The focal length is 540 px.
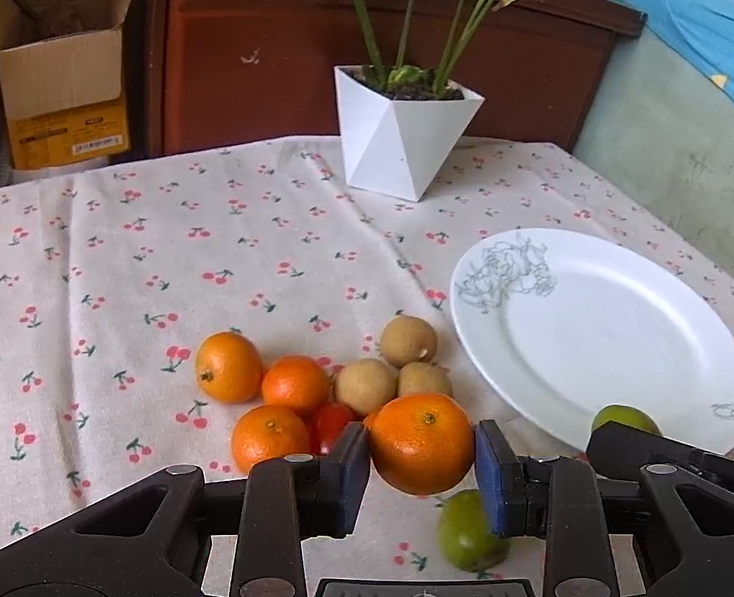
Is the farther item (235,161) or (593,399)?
(235,161)

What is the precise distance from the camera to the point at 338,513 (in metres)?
0.101

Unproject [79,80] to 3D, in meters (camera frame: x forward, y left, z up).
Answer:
(0.422, 0.273, 0.200)

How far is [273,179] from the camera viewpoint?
39.9 cm

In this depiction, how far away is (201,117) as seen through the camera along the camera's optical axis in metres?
0.386

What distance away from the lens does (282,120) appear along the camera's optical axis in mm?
418

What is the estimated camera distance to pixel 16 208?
0.312 metres

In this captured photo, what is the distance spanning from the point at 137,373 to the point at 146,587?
7.67 inches

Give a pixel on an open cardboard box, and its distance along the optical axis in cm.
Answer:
(57, 66), 40.3 cm

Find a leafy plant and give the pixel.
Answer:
(407,135)

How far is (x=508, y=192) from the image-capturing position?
0.447 m

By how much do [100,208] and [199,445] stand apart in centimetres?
19.7

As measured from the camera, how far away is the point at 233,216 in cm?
35.1

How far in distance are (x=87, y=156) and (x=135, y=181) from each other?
0.192m

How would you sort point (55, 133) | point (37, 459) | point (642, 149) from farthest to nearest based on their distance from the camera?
point (642, 149), point (55, 133), point (37, 459)

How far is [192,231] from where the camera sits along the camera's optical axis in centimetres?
32.9

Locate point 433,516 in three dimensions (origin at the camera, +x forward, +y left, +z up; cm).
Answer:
(20.9, -2.6, -9.0)

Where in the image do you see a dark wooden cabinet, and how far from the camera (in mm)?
[251, 45], 362 mm

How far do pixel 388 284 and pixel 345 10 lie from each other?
0.715ft

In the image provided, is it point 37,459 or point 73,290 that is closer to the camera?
point 37,459
